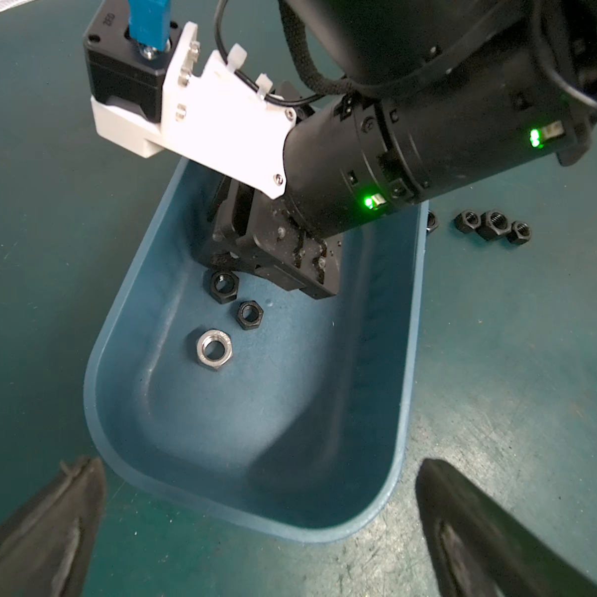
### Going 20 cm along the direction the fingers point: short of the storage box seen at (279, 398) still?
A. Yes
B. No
B

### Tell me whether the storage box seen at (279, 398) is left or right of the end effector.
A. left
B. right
B

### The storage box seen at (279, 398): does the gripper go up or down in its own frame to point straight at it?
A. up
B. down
B

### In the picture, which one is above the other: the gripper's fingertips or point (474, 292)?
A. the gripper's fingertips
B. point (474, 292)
B

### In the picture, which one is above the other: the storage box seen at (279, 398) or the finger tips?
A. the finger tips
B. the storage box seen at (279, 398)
B

